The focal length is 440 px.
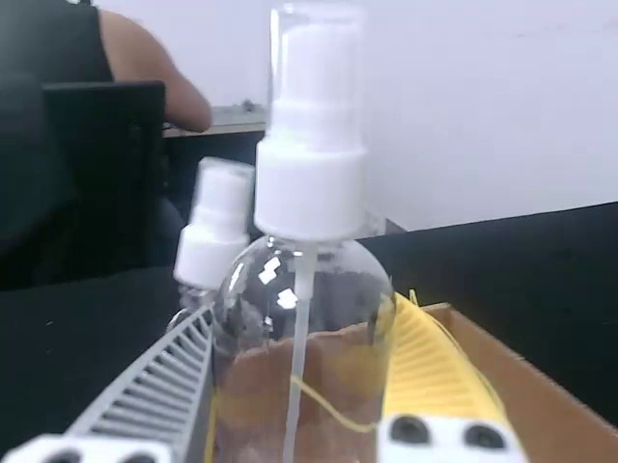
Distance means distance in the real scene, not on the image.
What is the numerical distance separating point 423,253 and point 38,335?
0.36 m

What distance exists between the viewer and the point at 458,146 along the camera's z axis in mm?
1049

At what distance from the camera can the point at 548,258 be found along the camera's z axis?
45.8cm

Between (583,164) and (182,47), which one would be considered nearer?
(583,164)

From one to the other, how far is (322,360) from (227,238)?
0.213 ft

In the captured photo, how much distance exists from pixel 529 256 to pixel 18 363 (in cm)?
46.9

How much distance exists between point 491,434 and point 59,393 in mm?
278

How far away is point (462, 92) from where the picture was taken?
1.01 meters

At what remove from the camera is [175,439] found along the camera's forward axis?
0.261ft

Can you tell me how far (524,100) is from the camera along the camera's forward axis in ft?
2.80

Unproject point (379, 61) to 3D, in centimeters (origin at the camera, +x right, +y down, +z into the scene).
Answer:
(24.5, -49.3, 132.2)

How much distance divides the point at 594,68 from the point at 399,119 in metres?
0.58

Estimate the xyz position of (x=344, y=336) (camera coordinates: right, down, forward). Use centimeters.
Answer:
(1.0, 2.3, 9.1)

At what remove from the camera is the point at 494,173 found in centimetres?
95.1

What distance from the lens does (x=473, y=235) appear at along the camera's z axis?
0.51 meters

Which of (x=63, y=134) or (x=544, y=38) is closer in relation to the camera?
(x=63, y=134)

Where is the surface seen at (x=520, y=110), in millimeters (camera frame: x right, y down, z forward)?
(438, -226, 865)

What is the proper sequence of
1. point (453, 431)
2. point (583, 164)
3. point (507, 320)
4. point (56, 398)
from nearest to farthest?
point (453, 431), point (56, 398), point (507, 320), point (583, 164)

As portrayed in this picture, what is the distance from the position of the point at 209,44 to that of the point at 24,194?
1.30 m

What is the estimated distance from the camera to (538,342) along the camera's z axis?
1.066 feet

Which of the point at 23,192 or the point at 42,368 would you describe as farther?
the point at 23,192

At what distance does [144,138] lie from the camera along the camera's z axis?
62.5 cm

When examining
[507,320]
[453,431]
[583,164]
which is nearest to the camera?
[453,431]
